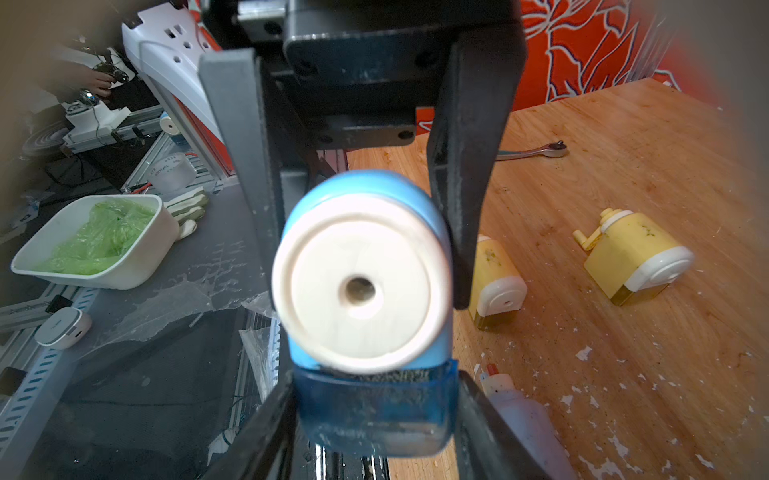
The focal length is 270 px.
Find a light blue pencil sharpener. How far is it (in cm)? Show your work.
Location: (361, 267)
Edge pixels: (355, 171), (372, 454)
Span in the image = sqrt((372 - 355)^2 + (454 - 171)^2) = 284 px
True span ≈ 7.8 cm
Depth = focal length * true span / span in the image = 270 * 7.8 / 284 = 7.4 cm
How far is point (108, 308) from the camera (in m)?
0.443
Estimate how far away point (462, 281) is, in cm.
9.1
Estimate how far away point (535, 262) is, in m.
0.373
